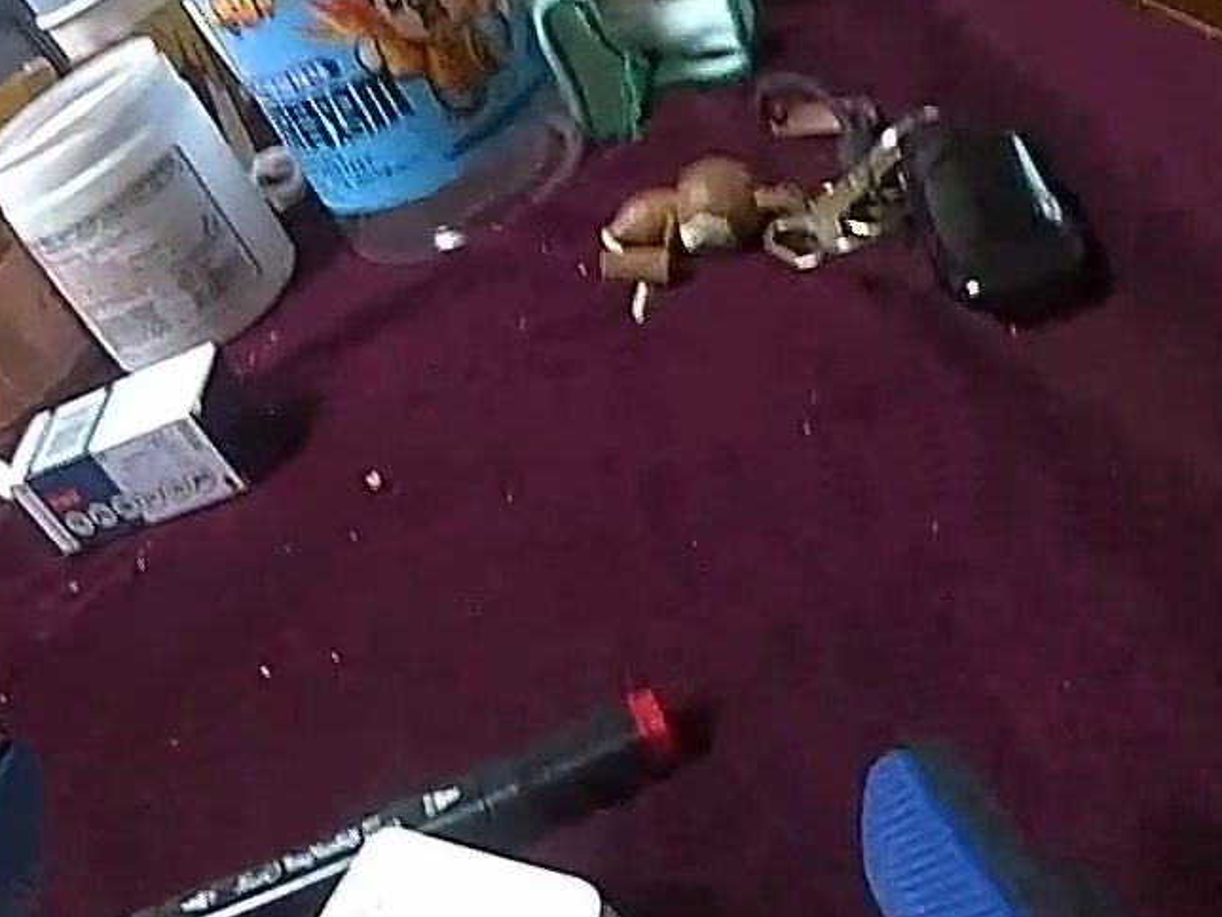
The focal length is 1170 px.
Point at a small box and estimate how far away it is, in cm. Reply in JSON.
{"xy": [129, 475], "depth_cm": 35.0}
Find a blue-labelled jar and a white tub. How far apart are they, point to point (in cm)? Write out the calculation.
Blue-labelled jar: at (395, 38), depth ~ 35.5 cm
White tub: at (129, 209), depth ~ 39.9 cm
Gap in the image plane ~ 10.7 cm
Depth gap = 39.9 - 35.5 = 4.4 cm
Distance = sqrt(gap in the image plane**2 + depth gap**2) = sqrt(10.7**2 + 4.4**2) = 11.6 cm
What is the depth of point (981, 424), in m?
0.232
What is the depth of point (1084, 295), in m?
0.237
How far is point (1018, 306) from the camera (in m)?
0.242
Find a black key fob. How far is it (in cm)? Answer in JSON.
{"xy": [1012, 228], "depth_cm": 25.3}
